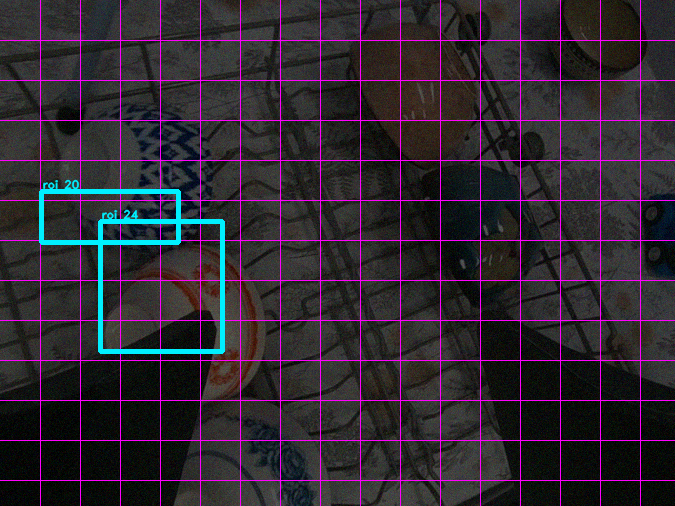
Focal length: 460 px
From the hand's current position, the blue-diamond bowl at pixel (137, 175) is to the left.
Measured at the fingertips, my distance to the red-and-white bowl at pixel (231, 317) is 157 mm.
